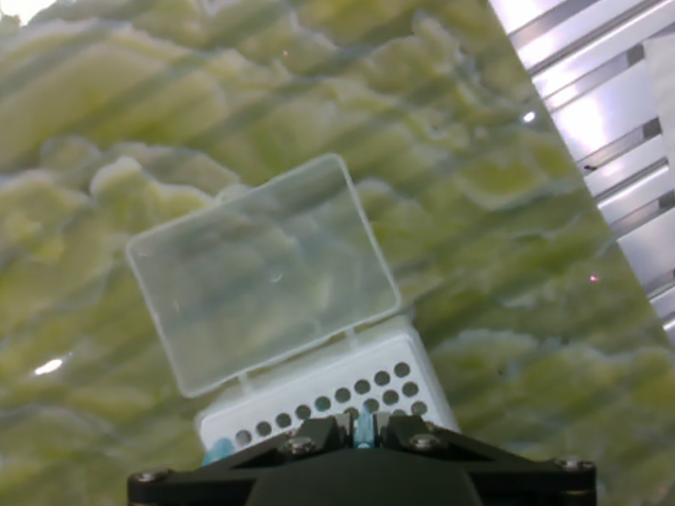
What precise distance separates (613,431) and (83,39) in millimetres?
366

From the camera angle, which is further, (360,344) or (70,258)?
(70,258)

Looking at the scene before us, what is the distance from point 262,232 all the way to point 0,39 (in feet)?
0.572

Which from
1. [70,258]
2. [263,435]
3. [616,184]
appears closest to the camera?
[263,435]

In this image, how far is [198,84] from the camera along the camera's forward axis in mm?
361

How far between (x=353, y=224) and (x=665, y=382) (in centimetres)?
19.8

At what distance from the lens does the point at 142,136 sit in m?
0.366

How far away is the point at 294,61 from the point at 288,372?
16.7 cm

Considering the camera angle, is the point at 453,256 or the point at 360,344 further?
the point at 453,256

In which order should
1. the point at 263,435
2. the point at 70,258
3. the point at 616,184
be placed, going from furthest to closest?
the point at 70,258
the point at 616,184
the point at 263,435

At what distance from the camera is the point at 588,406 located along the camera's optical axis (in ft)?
1.200

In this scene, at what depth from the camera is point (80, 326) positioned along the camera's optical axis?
1.245ft

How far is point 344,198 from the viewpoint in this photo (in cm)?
36.2

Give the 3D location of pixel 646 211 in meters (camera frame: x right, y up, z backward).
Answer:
(0.171, 0.023, -0.353)

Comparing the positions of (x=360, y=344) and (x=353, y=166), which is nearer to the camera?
(x=360, y=344)

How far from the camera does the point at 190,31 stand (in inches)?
14.09

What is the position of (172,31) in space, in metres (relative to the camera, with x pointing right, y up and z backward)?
(-0.089, 0.120, -0.358)

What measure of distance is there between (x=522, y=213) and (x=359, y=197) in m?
0.091

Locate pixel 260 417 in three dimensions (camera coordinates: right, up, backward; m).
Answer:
(-0.037, -0.080, -0.321)

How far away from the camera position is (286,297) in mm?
370

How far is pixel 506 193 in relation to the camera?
35.6 cm

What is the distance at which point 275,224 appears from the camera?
366 millimetres

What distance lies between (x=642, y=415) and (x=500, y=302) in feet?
0.340
